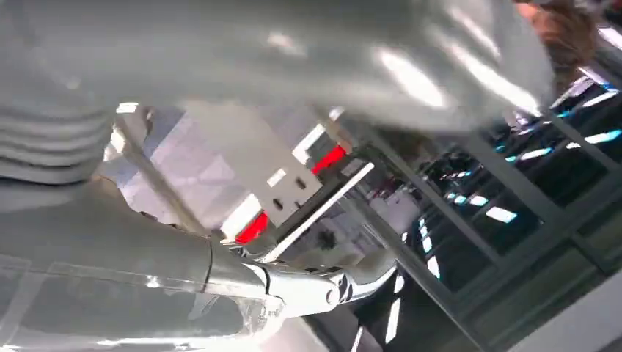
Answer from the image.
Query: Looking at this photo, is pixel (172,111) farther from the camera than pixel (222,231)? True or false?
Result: False.
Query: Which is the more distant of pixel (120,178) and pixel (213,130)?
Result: Pixel (120,178).
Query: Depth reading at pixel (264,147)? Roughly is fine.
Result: Approx. 1.1 metres.
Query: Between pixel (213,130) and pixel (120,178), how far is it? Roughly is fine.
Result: Approx. 1.2 metres.
